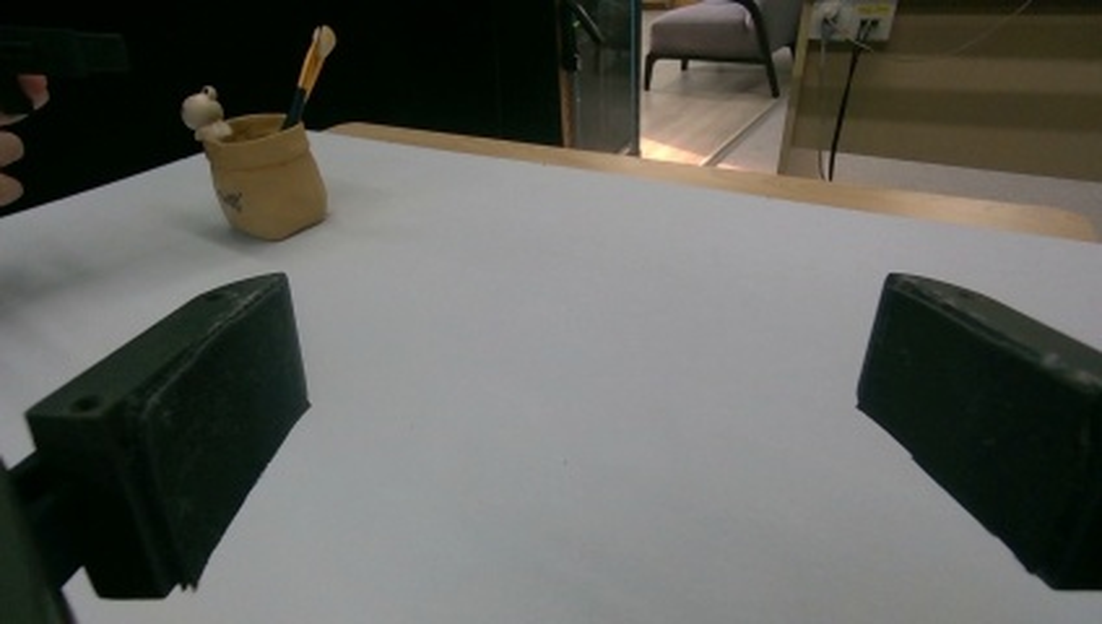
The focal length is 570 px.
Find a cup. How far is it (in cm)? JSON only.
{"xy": [269, 188], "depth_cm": 40.6}
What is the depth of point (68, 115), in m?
1.039
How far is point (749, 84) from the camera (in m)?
3.450
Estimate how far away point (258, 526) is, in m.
0.215
